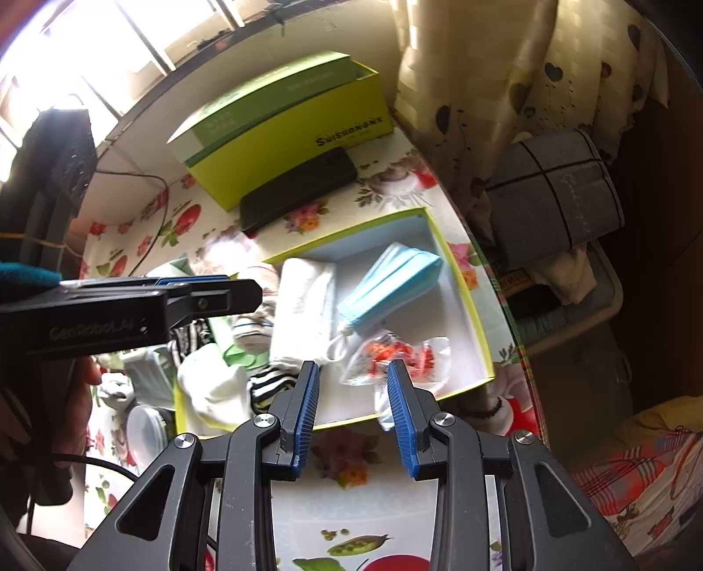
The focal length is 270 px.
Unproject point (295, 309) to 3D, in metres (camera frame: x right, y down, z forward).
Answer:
(-0.044, 0.009, 0.215)

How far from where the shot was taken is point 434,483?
163mm

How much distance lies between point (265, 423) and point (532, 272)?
551 mm

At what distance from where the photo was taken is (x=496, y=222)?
42.2cm

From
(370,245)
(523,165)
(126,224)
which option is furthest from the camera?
(126,224)

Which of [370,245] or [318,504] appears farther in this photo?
[370,245]

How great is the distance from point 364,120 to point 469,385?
332 millimetres

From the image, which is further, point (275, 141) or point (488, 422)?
point (275, 141)

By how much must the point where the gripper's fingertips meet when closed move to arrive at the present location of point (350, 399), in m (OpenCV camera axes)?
(-0.001, 0.044, 0.077)

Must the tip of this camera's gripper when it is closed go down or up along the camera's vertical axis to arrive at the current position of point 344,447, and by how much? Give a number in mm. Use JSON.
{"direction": "down", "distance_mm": 84}

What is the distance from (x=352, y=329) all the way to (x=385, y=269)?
5.3cm

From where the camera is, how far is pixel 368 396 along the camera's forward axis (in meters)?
0.203

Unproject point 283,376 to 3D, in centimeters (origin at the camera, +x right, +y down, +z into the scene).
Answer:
(-5.3, 6.1, 20.1)

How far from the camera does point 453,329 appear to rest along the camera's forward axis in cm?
20.3

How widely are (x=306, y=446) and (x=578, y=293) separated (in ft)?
1.854

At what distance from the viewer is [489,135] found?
286 millimetres

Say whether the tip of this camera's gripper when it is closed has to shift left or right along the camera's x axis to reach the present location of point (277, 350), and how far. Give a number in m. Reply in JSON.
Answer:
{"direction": "left", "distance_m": 0.058}

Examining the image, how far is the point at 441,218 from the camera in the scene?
0.245m

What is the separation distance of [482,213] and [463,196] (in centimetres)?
5.5

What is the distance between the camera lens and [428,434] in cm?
7.5

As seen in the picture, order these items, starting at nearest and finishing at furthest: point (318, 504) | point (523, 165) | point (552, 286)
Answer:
point (318, 504), point (523, 165), point (552, 286)

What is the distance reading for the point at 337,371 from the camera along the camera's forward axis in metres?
0.217

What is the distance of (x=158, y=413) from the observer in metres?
0.204

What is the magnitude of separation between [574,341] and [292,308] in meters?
0.670

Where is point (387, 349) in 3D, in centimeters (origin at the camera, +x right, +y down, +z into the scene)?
(2.5, 3.5, 18.1)

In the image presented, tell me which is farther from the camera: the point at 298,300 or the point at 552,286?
the point at 552,286

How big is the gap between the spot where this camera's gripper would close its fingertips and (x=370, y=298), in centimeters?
7.6
